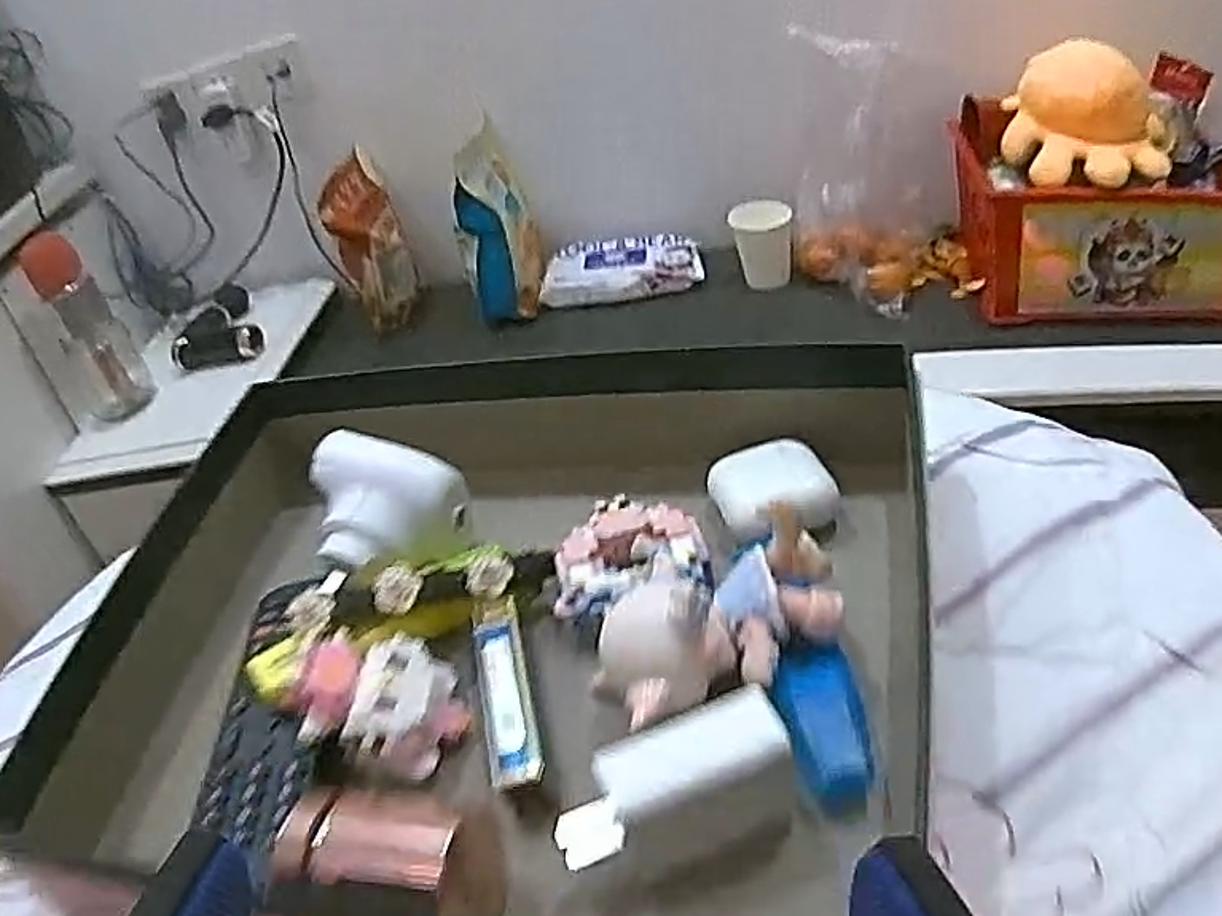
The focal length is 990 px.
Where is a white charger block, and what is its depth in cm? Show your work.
Position in the image: (781, 473)
Edges: (710, 498), (833, 479)
Span in the image = sqrt((833 - 710)**2 + (498 - 479)**2) = 124 px
True span ~ 4.5 cm
Depth = focal length * true span / span in the image = 990 * 4.5 / 124 = 35.9 cm
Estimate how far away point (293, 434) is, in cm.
43.0
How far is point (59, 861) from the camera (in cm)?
26.3
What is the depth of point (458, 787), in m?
0.31
